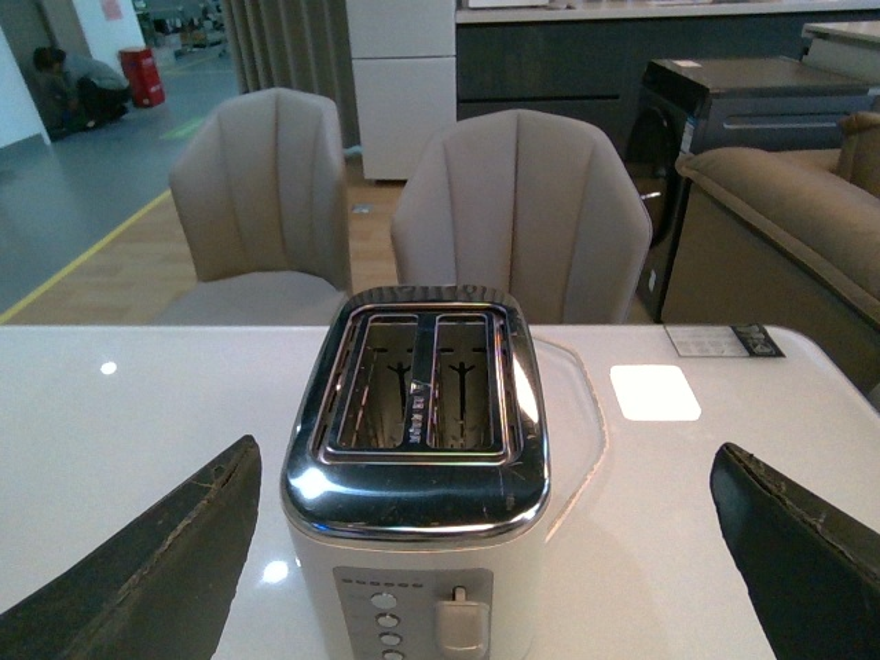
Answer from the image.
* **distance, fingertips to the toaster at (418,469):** 202 mm
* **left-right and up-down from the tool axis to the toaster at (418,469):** left 20 mm / down 140 mm
